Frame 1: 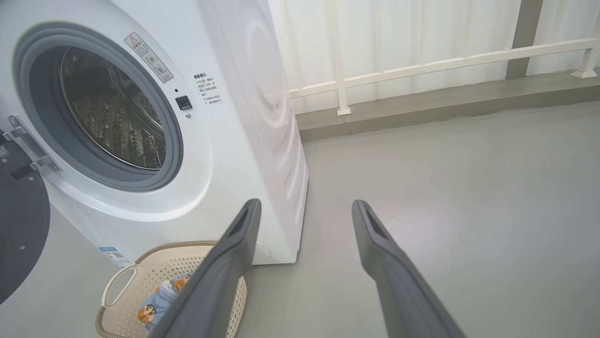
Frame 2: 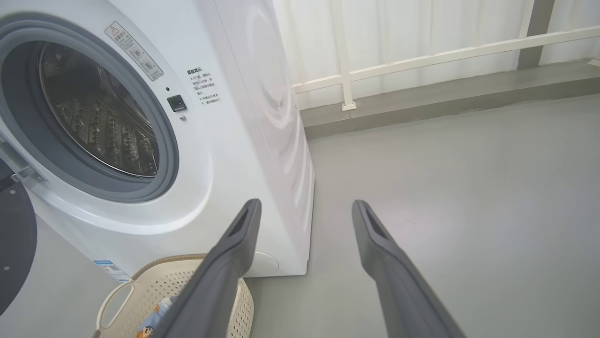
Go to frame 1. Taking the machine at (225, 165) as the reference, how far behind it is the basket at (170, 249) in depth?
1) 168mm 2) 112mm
1
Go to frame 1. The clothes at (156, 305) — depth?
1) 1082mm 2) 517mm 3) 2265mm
2
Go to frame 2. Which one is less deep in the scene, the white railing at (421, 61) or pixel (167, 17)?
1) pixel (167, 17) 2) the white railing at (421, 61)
1
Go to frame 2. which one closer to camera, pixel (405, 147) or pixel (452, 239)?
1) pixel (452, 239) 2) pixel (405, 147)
1
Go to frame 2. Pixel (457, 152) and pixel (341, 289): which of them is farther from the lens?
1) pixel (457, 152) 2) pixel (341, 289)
1
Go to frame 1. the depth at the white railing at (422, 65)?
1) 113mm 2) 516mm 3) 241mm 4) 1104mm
4
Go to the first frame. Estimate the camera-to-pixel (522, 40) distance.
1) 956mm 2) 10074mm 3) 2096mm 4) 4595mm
1
